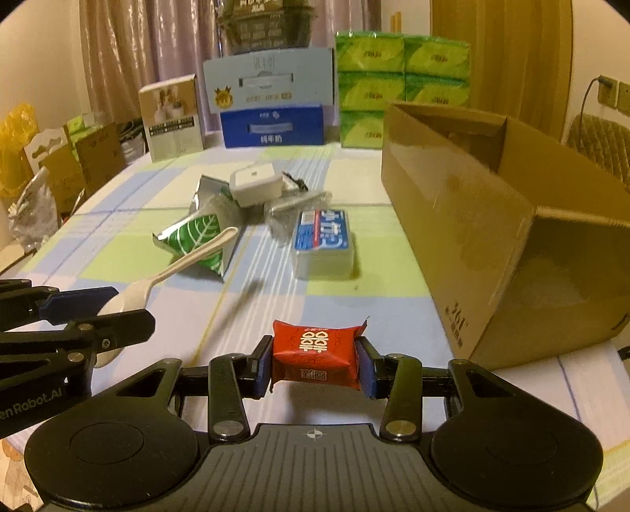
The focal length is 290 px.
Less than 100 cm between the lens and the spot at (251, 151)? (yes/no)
Yes.
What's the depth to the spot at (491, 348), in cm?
16.1 cm.
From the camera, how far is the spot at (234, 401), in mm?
69 mm.
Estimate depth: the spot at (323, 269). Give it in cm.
26.5 cm.
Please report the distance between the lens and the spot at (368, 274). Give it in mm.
275 mm.
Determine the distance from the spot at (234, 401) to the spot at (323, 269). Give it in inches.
8.0 in.
